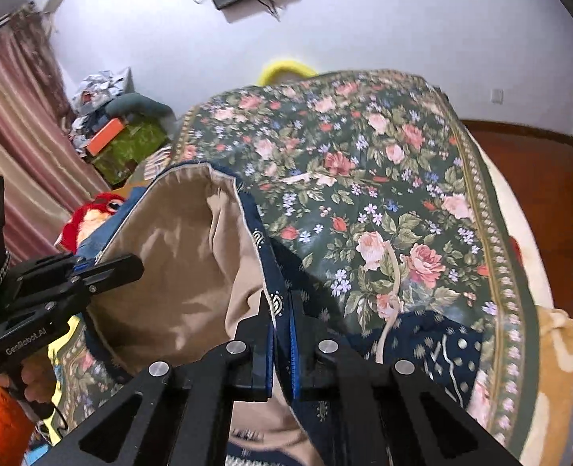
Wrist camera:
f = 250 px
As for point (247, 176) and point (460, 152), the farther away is point (247, 176).
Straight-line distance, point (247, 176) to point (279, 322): 470 millimetres.
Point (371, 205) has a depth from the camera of 301 millimetres.
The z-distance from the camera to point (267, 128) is 540 millimetres.
